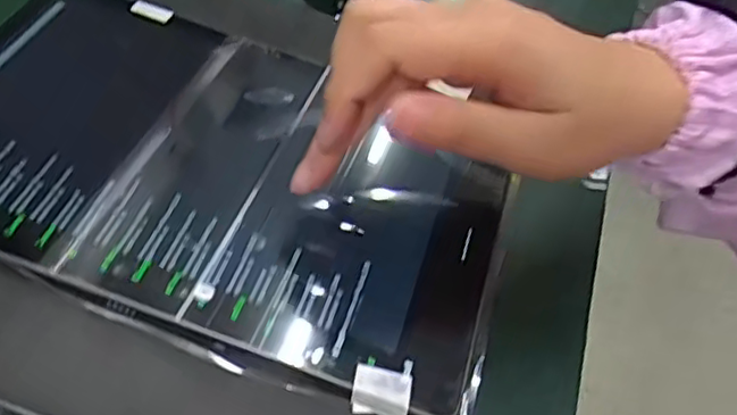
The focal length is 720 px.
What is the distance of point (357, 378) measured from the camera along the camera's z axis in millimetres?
257

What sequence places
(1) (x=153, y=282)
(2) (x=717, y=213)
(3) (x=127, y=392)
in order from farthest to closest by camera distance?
(2) (x=717, y=213), (1) (x=153, y=282), (3) (x=127, y=392)

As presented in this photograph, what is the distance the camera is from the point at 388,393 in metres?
0.256

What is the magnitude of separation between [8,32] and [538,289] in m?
0.274

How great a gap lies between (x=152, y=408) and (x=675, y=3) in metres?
0.261

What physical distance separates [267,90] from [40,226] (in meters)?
0.119

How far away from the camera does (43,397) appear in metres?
0.228

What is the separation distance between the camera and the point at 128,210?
0.921 feet

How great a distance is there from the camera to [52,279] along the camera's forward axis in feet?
0.842

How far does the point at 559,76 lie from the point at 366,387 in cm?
12.9

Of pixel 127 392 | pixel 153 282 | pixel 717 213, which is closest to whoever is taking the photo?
pixel 127 392

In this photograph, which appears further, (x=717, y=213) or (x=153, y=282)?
(x=717, y=213)

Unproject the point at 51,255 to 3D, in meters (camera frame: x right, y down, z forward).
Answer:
(-0.118, 0.018, 0.262)

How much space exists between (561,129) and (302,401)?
0.130m

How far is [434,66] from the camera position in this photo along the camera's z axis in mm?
245

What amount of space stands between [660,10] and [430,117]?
0.446 feet

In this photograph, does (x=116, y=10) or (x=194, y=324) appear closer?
(x=194, y=324)

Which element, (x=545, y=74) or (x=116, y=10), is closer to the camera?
(x=545, y=74)

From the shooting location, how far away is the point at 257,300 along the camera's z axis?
26.9 cm

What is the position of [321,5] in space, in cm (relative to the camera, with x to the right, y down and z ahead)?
(-2.8, -12.1, 43.5)

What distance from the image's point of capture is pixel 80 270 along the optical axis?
0.261 m

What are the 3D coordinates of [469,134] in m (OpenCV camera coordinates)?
(0.034, -0.025, 0.253)

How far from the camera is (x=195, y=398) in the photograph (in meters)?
0.243
